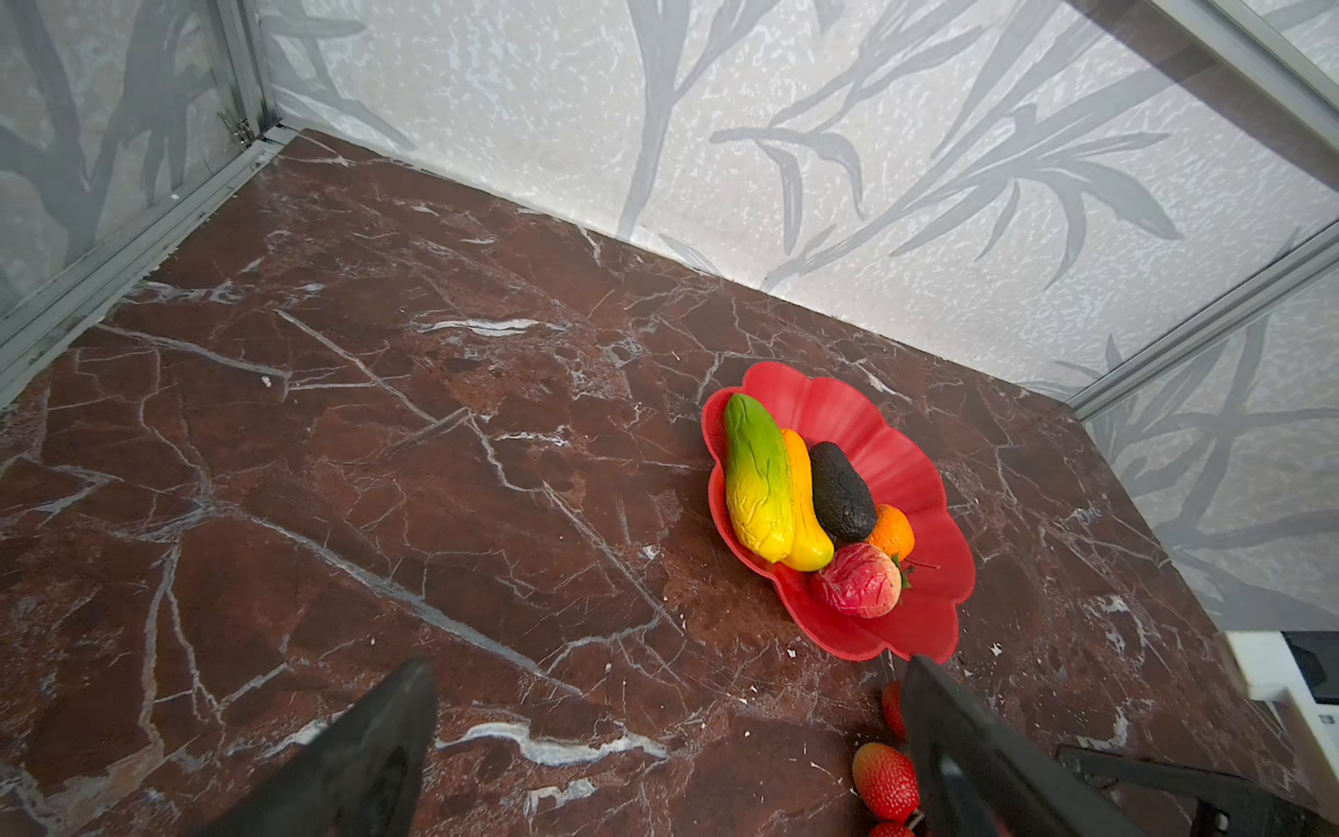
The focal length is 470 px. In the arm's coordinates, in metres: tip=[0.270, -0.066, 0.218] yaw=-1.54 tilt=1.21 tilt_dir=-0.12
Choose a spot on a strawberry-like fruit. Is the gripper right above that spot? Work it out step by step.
Strawberry-like fruit: pixel (881, 768)
Going straight down, the gripper lands at: (509, 788)
Offset right in the picture: about 0.221 m
Offset up in the picture: about 0.012 m
Picture right, in the arm's axes = (cos(yaw), sin(yaw)) = (cos(-1.54), sin(-1.54)) = (0.031, -1.000)
Picture up, in the arm's axes = (-sin(yaw), cos(yaw)) = (1.000, 0.031)
Move = offset right * picture right + offset up * picture up = 0.221 * (0.031, -1.000) + 0.012 * (1.000, 0.031) = (0.019, -0.221) m
Target = tip + move = (0.270, -0.066) + (0.019, -0.221) = (0.289, -0.287) m
Distance to move = sqrt(0.019^2 + (-0.221)^2) = 0.222 m
Lined up (within 0.02 m)? 0.222 >= 0.02, so no
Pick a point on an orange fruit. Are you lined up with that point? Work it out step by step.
Orange fruit: pixel (890, 536)
Going straight down, the gripper lands at: (509, 788)
Offset right in the picture: about 0.264 m
Offset up in the picture: about 0.158 m
Picture right, in the arm's axes = (cos(yaw), sin(yaw)) = (cos(-1.54), sin(-1.54)) = (0.031, -1.000)
Picture up, in the arm's axes = (-sin(yaw), cos(yaw)) = (1.000, 0.031)
Move = offset right * picture right + offset up * picture up = 0.264 * (0.031, -1.000) + 0.158 * (1.000, 0.031) = (0.166, -0.259) m
Target = tip + move = (0.270, -0.066) + (0.166, -0.259) = (0.436, -0.325) m
Distance to move = sqrt(0.166^2 + (-0.259)^2) = 0.308 m
Lined up (within 0.02 m)? 0.308 >= 0.02, so no
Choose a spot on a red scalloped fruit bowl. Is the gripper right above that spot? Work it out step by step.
Red scalloped fruit bowl: pixel (820, 408)
Going straight down, the gripper lands at: (509, 788)
Offset right in the picture: about 0.236 m
Offset up in the picture: about 0.287 m
Picture right, in the arm's axes = (cos(yaw), sin(yaw)) = (cos(-1.54), sin(-1.54)) = (0.031, -1.000)
Picture up, in the arm's axes = (-sin(yaw), cos(yaw)) = (1.000, 0.031)
Move = offset right * picture right + offset up * picture up = 0.236 * (0.031, -1.000) + 0.287 * (1.000, 0.031) = (0.294, -0.227) m
Target = tip + move = (0.270, -0.066) + (0.294, -0.227) = (0.564, -0.293) m
Distance to move = sqrt(0.294^2 + (-0.227)^2) = 0.371 m
Lined up (within 0.02 m)? 0.371 >= 0.02, so no
